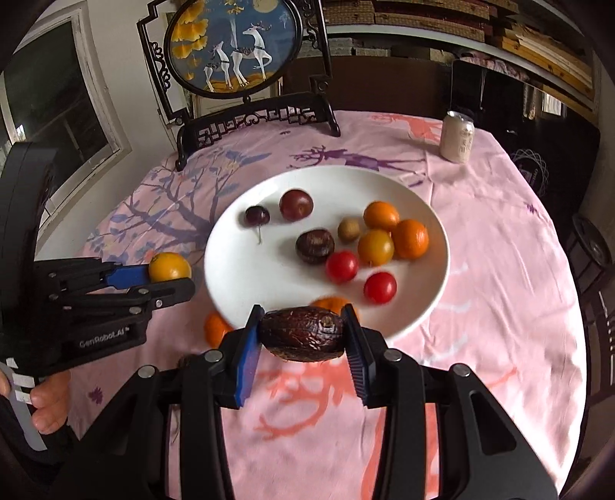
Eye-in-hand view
Give the 3D distance separating the point at <383, 294> and the point at <333, 125>. Answer: It comes to 41.6 cm.
What's the distance to the point at <160, 192> from the camera position? Answer: Estimated at 43.6 cm.
Now determine: the point at <159, 226> or the point at <333, 125>, which is farther from the camera? Answer: I'd go with the point at <333, 125>.
The point at <182, 135> and the point at <383, 294>: which one is nearer to the camera? Answer: It looks like the point at <383, 294> is nearer.
How far into the scene is the point at <283, 446>, counting from the camera? Answer: It's roughly 14.0 cm from the lens.
depth of the point at <215, 281> Answer: About 21.7 cm from the camera.
Distance from the point at <160, 192> to the point at <215, 281>? Answer: They're about 35.2 cm apart.
The point at <283, 446> from the point at <159, 226>, distance? Answer: About 36.8 cm.
